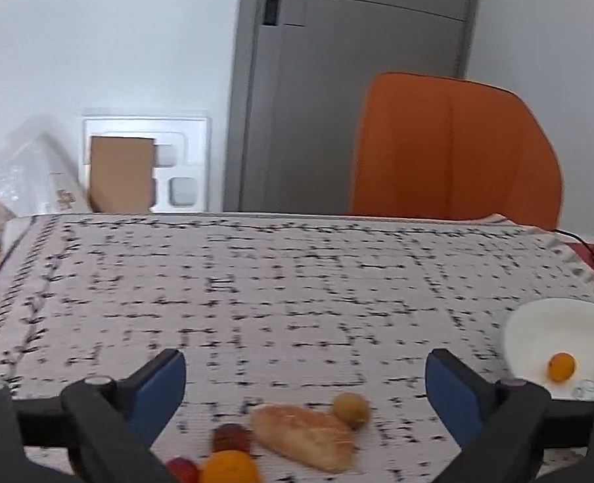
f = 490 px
Query: I'd like the distance from the camera to the point at (8, 217). Measure in m.
Result: Roughly 1.49 meters
Query: Can you measure the point at (175, 171) to the point at (549, 283) (m)?
Result: Roughly 1.46 meters
Query: From the camera, how far is the point at (544, 382) (m)?
Result: Roughly 0.35 meters
Query: If you measured straight from the point at (544, 382) to the point at (8, 217) with a ruler, what would you get (m)?
Result: Roughly 1.67 meters
Query: What's the depth of the point at (271, 67) in this frame (m)?
Result: Roughly 1.65 meters
Query: Which would the camera see as farther away: the point at (549, 283) or the point at (175, 171)?
Result: The point at (175, 171)
Query: When you look at this picture and think about how far things are from the camera, which would you say is nearer, the point at (401, 267) or the point at (514, 77)?
Result: The point at (401, 267)
